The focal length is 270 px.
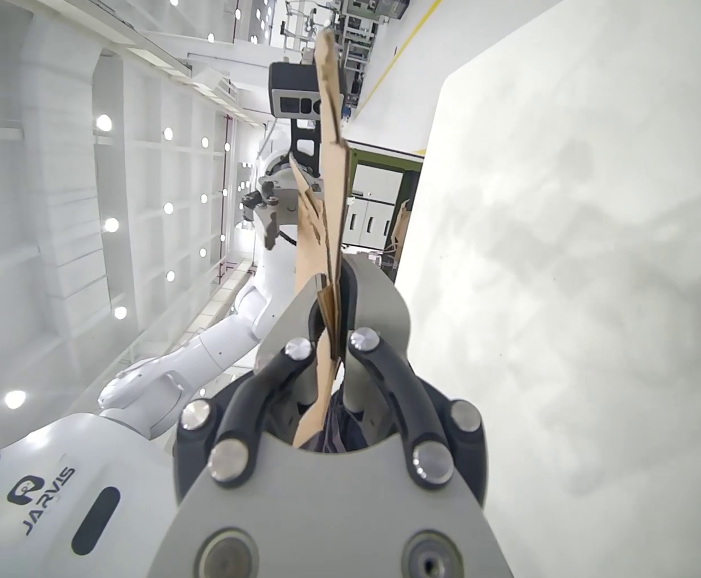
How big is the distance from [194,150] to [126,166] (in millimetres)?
1969

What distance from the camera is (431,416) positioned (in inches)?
2.71

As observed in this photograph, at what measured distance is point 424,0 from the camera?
2.391 m

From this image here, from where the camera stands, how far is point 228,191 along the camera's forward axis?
22.970ft

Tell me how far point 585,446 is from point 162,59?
6105 mm

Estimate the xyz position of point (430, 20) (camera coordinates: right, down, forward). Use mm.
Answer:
(759, -2516, 2220)

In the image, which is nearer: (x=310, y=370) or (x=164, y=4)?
(x=310, y=370)

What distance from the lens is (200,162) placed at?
593.9 cm

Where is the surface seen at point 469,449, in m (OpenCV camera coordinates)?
(0.029, 0.039, 0.066)

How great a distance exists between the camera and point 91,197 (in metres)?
3.697

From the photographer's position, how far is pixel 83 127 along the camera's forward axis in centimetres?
328.8

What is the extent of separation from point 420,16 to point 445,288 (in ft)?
11.596

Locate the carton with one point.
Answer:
(332, 186)

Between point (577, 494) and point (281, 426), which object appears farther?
point (577, 494)

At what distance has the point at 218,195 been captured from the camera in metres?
6.869

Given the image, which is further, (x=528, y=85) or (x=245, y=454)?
(x=528, y=85)

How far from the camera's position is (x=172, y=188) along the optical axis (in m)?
5.261

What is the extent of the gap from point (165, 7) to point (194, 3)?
3.102 feet
